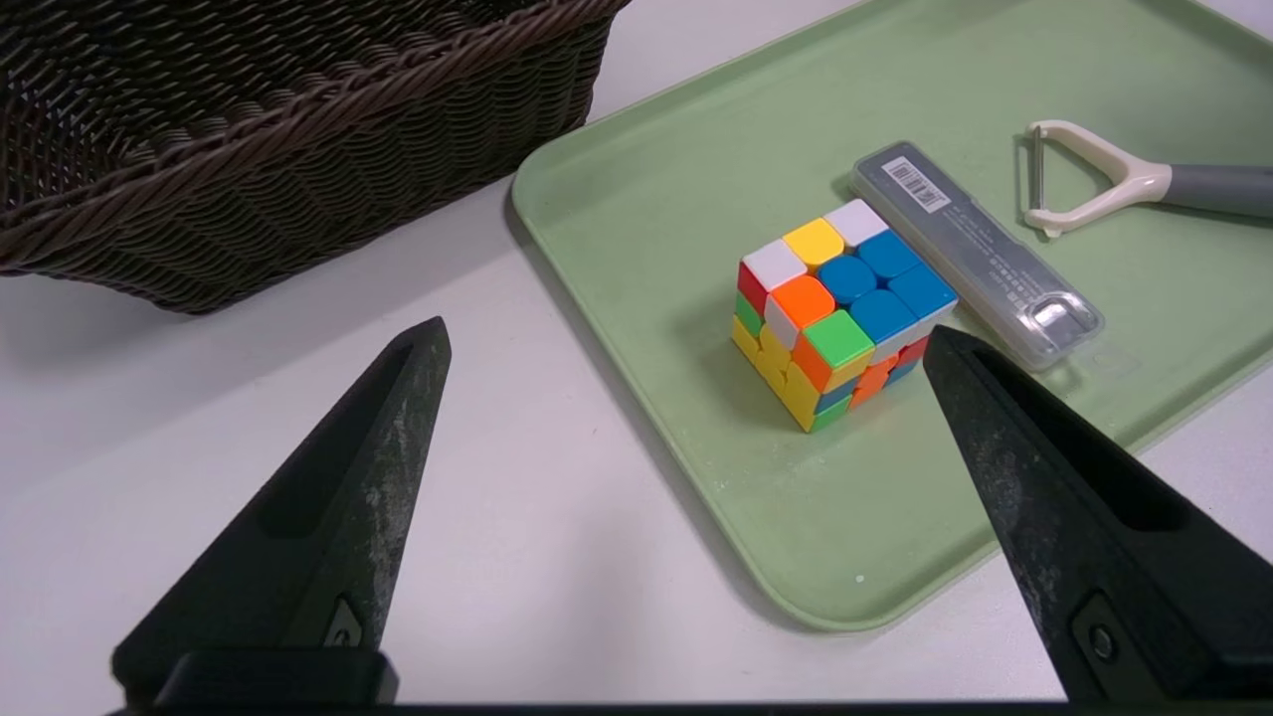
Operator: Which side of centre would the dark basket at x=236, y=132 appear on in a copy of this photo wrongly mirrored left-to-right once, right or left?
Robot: right
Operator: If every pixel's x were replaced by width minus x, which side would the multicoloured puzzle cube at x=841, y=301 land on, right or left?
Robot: left
